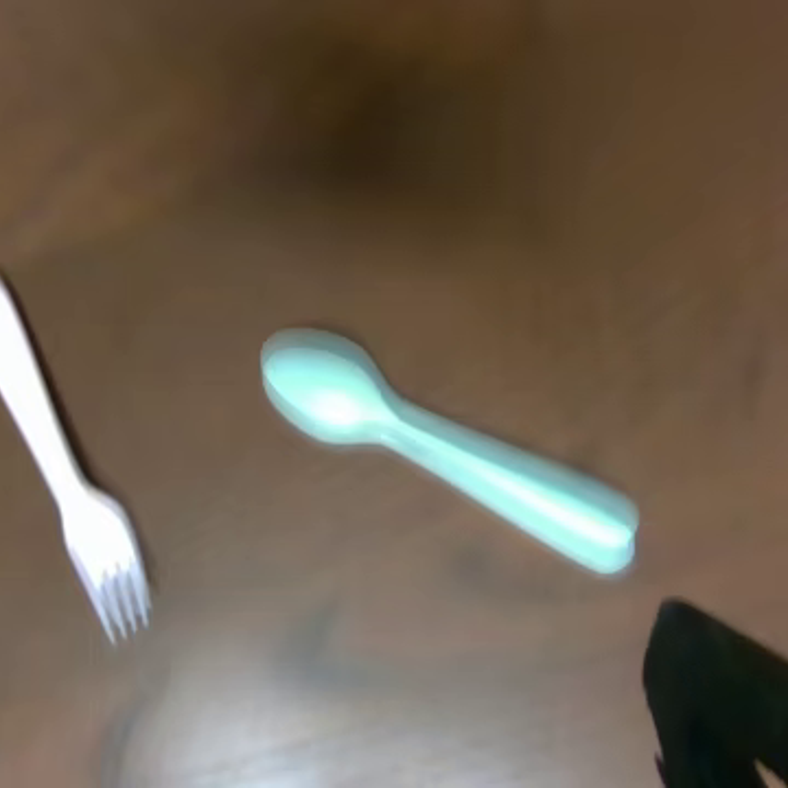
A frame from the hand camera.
| TCP advance needed to reach the light green spoon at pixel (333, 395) | 0.187 metres |
| TCP to the fork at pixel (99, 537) along tool axis | 0.166 metres |
| the light green spoon left-right relation to gripper | Right |
